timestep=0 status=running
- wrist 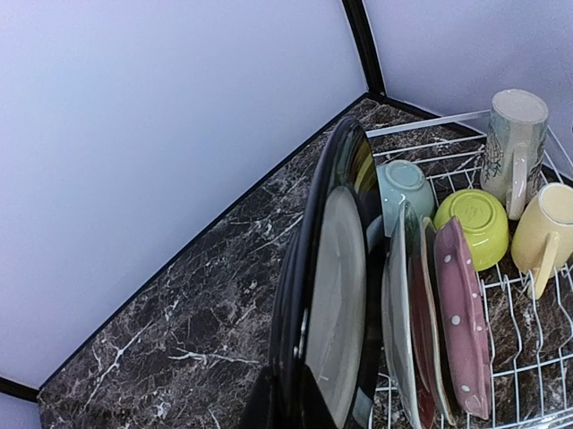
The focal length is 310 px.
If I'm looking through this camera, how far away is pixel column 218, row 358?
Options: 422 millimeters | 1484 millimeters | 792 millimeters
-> 422 millimeters
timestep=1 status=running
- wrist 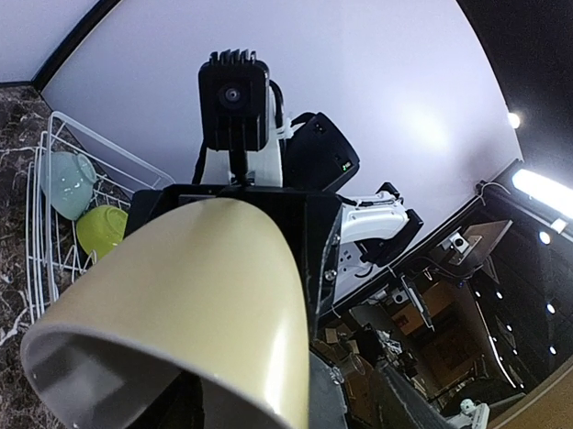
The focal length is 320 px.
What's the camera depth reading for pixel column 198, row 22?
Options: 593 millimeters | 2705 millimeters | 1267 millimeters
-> 593 millimeters
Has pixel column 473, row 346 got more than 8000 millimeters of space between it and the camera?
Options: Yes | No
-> No
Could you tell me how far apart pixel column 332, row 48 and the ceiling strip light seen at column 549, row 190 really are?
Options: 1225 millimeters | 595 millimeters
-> 595 millimeters
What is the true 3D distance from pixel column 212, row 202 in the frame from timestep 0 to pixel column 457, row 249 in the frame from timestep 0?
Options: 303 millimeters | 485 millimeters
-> 485 millimeters
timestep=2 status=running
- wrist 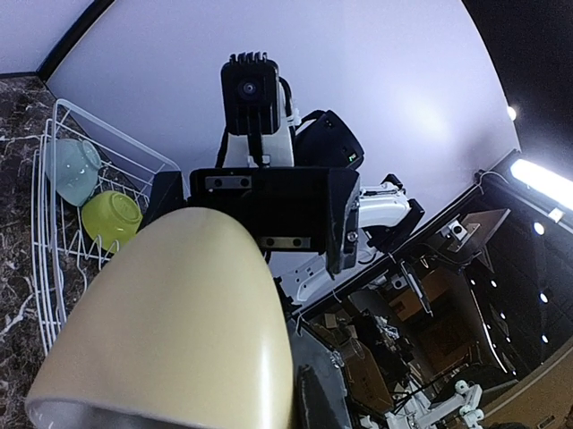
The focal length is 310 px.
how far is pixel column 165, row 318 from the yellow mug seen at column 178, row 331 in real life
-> 5 millimeters
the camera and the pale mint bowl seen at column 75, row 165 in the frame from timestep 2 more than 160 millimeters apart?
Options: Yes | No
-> Yes
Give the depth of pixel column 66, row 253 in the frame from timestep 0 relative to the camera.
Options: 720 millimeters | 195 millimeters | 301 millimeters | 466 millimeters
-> 466 millimeters
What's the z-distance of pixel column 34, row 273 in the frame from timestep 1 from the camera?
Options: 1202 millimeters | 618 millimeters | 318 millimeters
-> 318 millimeters
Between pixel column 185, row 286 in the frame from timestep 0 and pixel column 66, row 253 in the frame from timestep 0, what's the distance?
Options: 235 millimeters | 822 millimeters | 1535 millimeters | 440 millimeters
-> 235 millimeters
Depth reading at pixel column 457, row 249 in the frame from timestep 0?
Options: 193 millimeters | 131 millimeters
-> 193 millimeters
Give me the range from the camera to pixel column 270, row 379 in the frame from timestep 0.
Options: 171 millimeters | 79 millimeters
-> 79 millimeters
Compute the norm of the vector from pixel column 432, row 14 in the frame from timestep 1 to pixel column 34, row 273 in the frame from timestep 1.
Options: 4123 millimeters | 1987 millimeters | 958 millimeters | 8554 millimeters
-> 958 millimeters
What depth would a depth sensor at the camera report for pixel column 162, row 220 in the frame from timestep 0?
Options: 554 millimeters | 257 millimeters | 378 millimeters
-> 554 millimeters
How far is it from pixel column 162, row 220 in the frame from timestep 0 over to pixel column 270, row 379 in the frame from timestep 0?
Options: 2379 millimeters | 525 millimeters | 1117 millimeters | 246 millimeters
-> 525 millimeters
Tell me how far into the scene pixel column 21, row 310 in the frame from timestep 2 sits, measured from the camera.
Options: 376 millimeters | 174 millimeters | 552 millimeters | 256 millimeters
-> 256 millimeters
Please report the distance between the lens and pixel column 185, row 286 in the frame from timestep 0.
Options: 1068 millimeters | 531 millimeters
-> 531 millimeters
